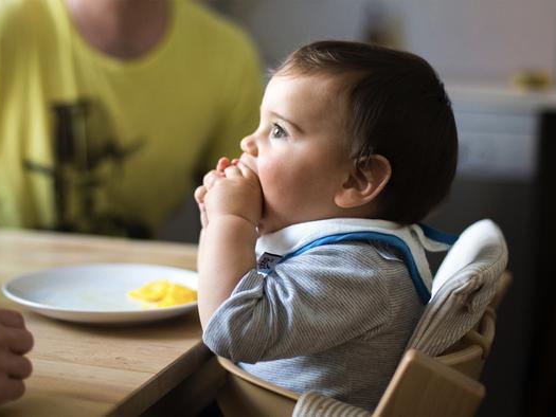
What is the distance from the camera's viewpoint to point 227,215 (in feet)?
2.93

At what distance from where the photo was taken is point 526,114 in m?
2.72

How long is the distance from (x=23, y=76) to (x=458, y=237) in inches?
42.9

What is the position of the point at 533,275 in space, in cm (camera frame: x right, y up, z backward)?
(82, -22, -278)

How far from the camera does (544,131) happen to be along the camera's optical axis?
2.75 meters

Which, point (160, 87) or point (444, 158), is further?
point (160, 87)

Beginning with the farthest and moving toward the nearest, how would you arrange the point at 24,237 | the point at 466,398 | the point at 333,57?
the point at 24,237 → the point at 333,57 → the point at 466,398

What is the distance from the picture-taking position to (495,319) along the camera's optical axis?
98 cm

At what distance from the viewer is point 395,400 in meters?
0.71

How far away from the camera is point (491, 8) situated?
324cm

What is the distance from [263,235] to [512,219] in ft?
6.48

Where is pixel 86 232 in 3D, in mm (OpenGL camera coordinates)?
(-420, -52, -1864)

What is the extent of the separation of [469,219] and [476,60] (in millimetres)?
751

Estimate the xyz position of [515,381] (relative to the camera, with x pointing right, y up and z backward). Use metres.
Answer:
(0.74, -0.54, -2.70)

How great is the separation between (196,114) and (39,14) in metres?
0.40

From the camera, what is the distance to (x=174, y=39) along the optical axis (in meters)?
1.92

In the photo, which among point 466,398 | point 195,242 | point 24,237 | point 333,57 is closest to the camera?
point 466,398

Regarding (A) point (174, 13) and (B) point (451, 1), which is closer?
(A) point (174, 13)

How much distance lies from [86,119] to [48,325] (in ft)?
3.06

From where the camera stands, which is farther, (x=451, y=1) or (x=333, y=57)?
(x=451, y=1)

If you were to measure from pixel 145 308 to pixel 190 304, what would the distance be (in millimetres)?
64

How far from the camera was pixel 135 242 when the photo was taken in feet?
4.74

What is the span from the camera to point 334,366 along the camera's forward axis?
2.79 ft
